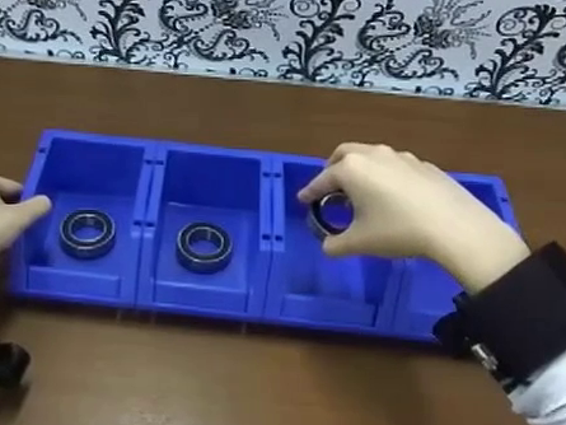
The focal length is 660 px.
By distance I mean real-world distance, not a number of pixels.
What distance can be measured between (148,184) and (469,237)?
27.9 cm

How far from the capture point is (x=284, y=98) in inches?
33.88

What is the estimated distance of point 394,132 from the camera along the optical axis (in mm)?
855

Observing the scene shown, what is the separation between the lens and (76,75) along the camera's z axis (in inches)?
32.97

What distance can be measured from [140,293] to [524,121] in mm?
596

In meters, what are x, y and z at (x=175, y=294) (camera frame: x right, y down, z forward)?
(-0.091, 0.069, 0.549)

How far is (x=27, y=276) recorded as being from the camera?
20.81 inches

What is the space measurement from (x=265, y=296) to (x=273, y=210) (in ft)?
0.248

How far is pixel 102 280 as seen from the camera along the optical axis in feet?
1.764

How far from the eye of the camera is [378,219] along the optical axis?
0.443 m

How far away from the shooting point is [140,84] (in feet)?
2.780

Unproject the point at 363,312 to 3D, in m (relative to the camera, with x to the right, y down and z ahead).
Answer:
(0.065, 0.084, 0.572)

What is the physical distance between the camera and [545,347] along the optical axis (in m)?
0.396

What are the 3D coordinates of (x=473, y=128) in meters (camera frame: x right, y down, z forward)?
(0.234, -0.105, 0.893)

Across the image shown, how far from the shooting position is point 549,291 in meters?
0.395
